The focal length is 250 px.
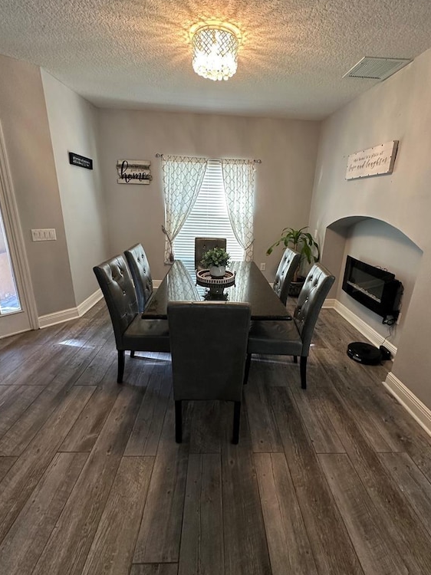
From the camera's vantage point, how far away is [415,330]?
1.86 m

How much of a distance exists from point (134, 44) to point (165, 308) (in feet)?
6.64

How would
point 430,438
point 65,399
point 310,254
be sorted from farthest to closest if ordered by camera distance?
point 310,254
point 65,399
point 430,438

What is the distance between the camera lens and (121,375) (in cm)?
217

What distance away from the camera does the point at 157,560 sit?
116 cm

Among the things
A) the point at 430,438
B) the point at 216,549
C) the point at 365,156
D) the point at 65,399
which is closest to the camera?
the point at 216,549

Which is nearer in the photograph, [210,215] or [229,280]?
[229,280]

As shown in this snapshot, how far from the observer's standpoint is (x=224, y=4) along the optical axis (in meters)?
1.42

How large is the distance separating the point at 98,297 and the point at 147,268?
1.50 meters

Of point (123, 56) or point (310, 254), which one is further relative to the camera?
point (310, 254)

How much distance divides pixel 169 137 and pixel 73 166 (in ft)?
4.54

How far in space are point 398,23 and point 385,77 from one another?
843 millimetres

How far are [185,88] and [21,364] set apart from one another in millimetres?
3196

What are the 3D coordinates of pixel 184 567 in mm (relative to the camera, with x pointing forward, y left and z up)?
(1130, 128, -1187)

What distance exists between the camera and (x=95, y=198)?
3618 mm

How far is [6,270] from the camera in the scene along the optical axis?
2.72 m

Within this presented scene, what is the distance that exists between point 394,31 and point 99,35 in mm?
2041

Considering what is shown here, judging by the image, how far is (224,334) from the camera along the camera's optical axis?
138cm

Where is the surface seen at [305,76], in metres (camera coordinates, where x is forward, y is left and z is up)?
(2.27, -0.85, 1.98)

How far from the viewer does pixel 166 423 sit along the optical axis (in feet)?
5.93

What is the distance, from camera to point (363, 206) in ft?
8.42

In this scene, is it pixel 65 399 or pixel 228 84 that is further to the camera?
pixel 228 84

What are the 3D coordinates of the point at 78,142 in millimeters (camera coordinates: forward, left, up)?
(3131, 1674, 1783)
